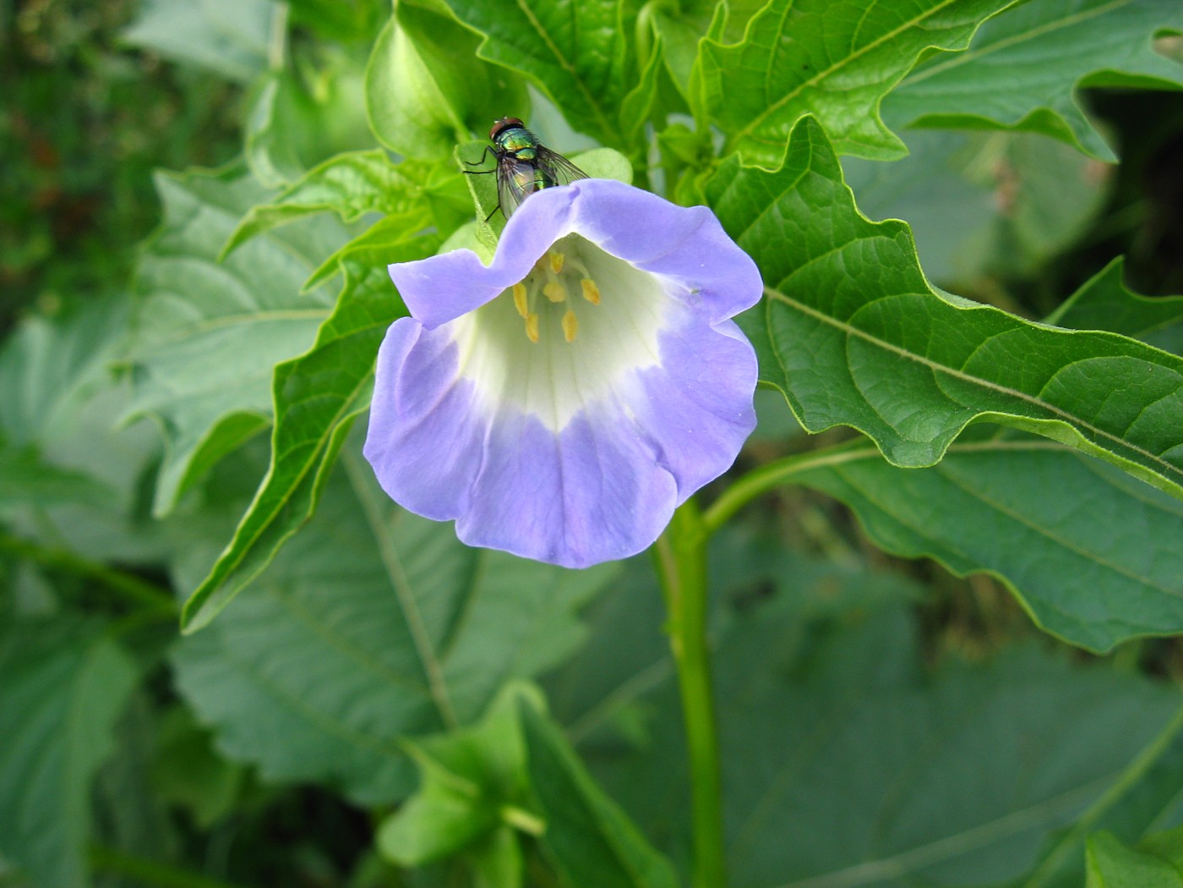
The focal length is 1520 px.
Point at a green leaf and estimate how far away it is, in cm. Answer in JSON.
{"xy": [373, 643], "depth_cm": 18.8}
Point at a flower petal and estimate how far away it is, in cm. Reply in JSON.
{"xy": [567, 491], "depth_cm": 12.2}
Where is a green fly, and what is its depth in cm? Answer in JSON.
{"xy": [522, 165], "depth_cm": 11.9}
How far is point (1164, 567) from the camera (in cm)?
12.9
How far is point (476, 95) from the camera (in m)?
0.126
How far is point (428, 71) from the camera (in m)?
0.122
